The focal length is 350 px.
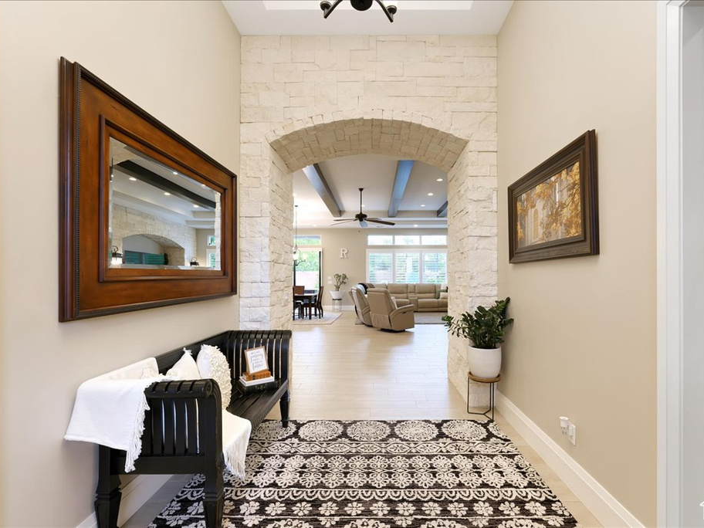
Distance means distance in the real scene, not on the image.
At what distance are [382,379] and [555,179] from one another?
2793mm

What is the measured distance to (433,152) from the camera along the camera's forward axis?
3.79 m

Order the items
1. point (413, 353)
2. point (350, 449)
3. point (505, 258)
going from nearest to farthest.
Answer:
1. point (350, 449)
2. point (505, 258)
3. point (413, 353)

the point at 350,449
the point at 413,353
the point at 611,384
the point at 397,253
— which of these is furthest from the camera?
the point at 397,253

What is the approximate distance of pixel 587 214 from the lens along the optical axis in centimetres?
188

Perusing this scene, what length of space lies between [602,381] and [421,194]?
733cm

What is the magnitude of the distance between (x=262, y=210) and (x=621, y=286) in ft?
8.92

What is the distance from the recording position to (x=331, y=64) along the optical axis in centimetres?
331

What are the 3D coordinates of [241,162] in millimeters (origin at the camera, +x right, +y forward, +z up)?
(-1058, 3291, 964)

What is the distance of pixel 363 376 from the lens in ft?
13.8

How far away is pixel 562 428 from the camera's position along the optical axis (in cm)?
216

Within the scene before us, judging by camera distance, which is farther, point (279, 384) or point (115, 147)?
point (279, 384)

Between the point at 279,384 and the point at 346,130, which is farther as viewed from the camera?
the point at 346,130

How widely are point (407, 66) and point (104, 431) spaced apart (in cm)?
354

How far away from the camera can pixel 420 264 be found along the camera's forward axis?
1243 cm

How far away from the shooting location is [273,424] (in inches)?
114

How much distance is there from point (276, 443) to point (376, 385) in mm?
1544

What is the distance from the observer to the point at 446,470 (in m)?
2.23

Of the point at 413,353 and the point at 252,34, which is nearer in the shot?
the point at 252,34

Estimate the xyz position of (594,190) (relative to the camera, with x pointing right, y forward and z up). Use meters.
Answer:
(1.24, 1.85, 0.38)

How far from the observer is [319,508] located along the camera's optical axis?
1.87 metres

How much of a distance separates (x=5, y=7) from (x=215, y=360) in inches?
73.6

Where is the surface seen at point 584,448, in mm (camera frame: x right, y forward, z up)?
(1263, 1960, -1007)
